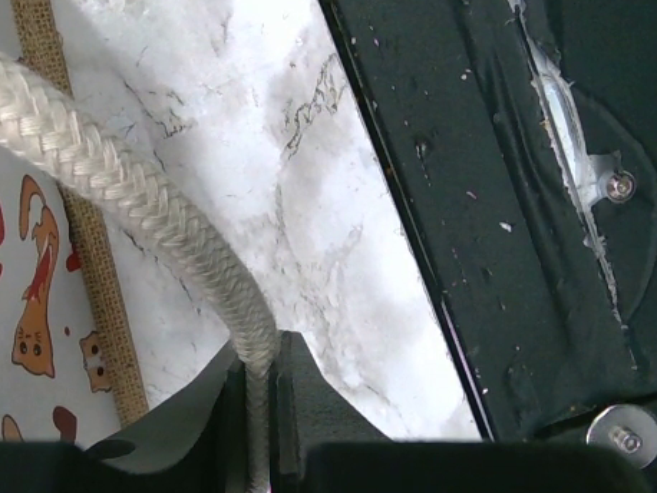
<question>please estimate depth for the spot at x=454, y=391
Roughly is fine.</question>
<answer>23 centimetres</answer>
<question>So how far is the spot at x=135, y=32 from the spot at x=218, y=420? Roughly is fine.</question>
<answer>18 centimetres</answer>
<question>Looking at this photo, what's the depth of the spot at x=220, y=202? Roughly is fine.</question>
<answer>22 centimetres</answer>
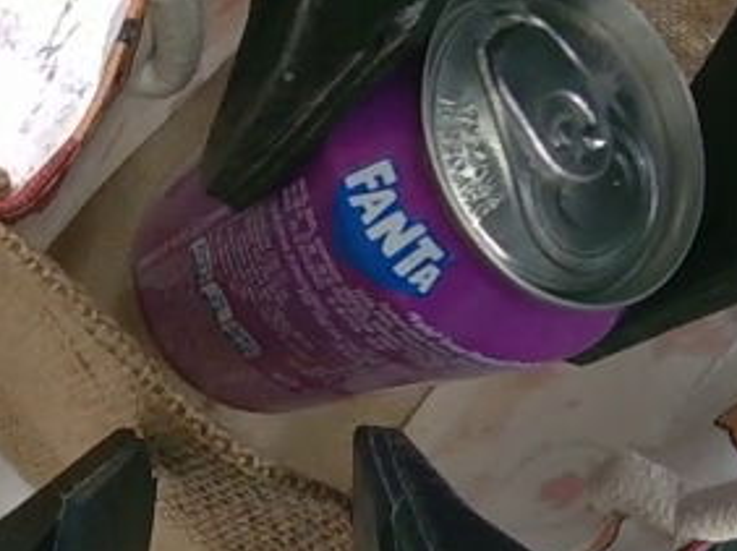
<question>please estimate depth for the spot at x=351, y=419
Roughly is fine.</question>
<answer>29 centimetres</answer>
<question>So how far is the spot at x=145, y=66 from the spot at x=615, y=251? Roughly is fine.</question>
<answer>8 centimetres</answer>
<question>Looking at this photo, what's the depth of the spot at x=615, y=251? Roughly is fine.</question>
<answer>15 centimetres</answer>
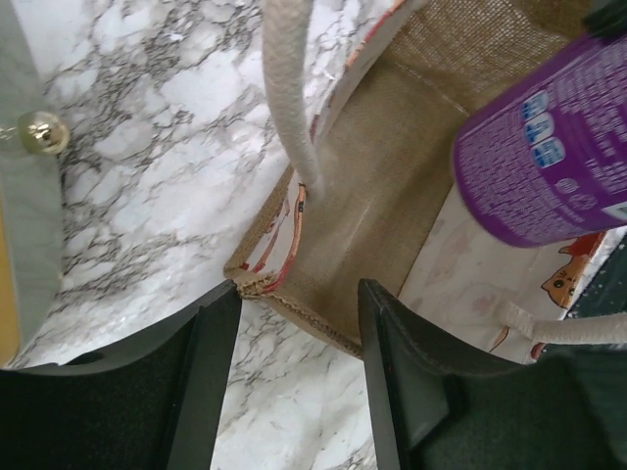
<question>please estimate depth for the spot at x=149, y=416
Roughly is fine.</question>
<answer>7 centimetres</answer>
<question>So how far is the spot at x=149, y=416 from the spot at x=273, y=357? Roughly is fine.</question>
<answer>23 centimetres</answer>
<question>Looking at this photo, what's the depth of the spot at x=265, y=152? Roughly is fine.</question>
<answer>29 centimetres</answer>
